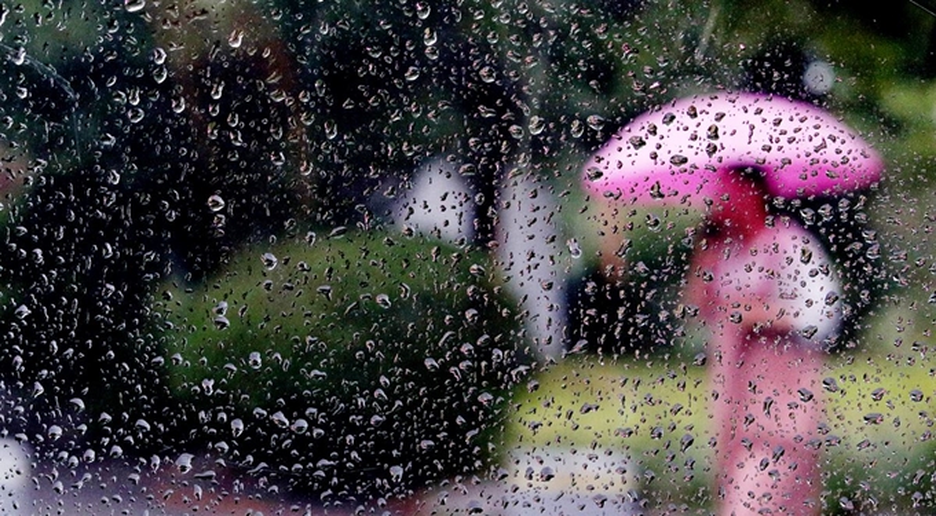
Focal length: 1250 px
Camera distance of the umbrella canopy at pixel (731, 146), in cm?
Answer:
416.0 cm.
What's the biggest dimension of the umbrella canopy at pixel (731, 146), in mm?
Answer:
950 mm.
